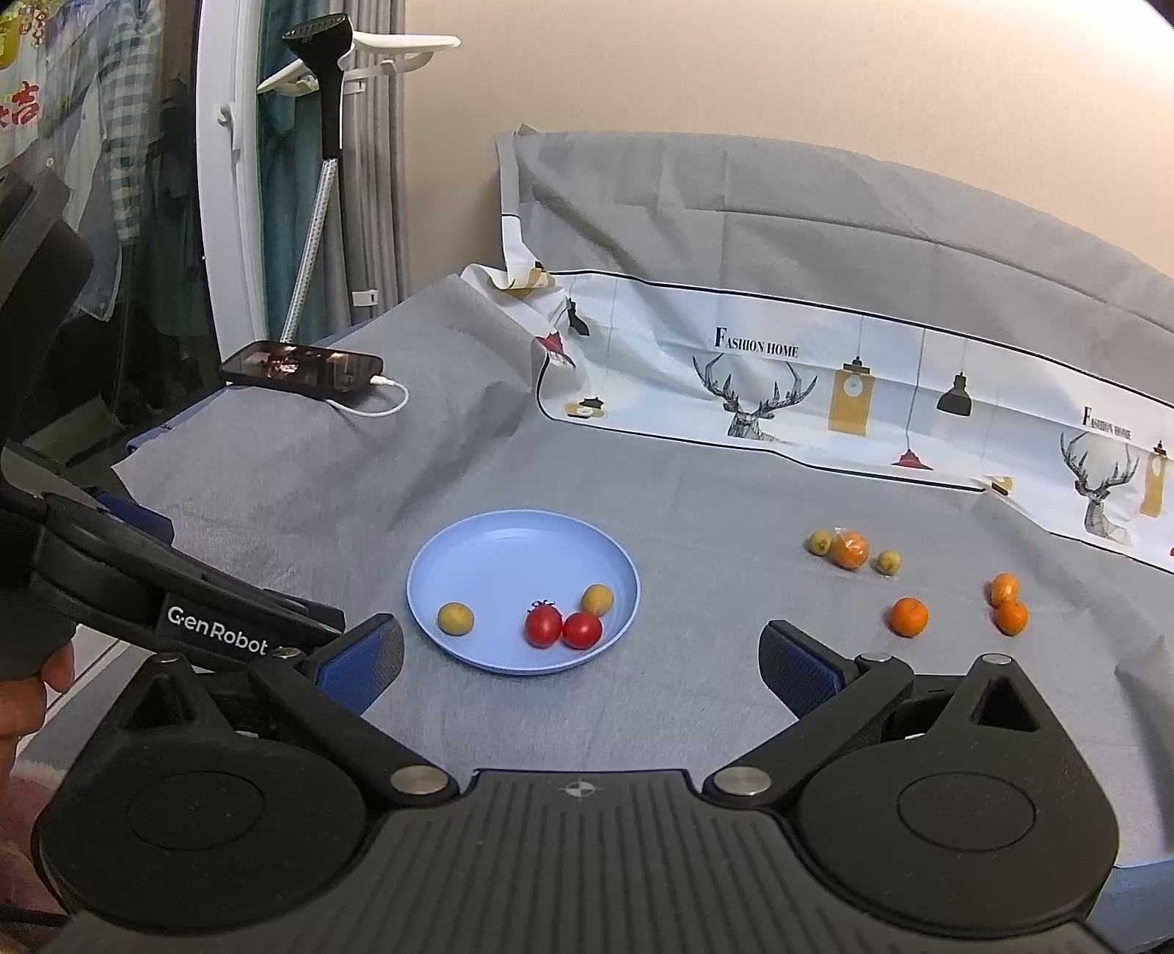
Where, right or left, would the orange at column 907, row 617 be in a left-right mirrored copy of the picture? Answer: Left.
Sweeping your eyes across from the left edge, would the orange at column 907, row 617 be seen before or after the midpoint? Answer: After.
